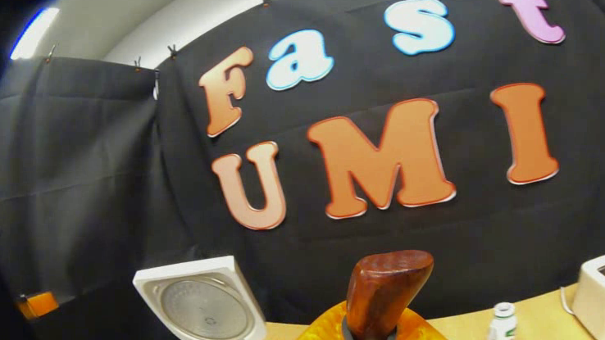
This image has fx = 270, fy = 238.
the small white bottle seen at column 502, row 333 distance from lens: 10 inches
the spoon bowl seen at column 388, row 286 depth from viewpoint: 3 inches
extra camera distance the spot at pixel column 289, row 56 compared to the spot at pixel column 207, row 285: 14 inches
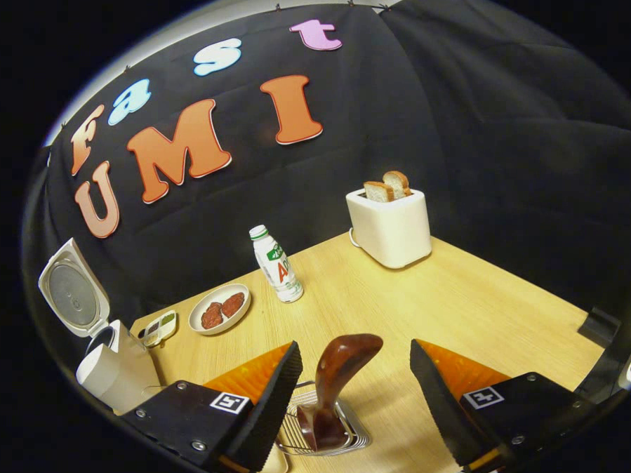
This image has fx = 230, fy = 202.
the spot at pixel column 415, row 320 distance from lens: 11 inches
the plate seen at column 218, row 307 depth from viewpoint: 21 inches
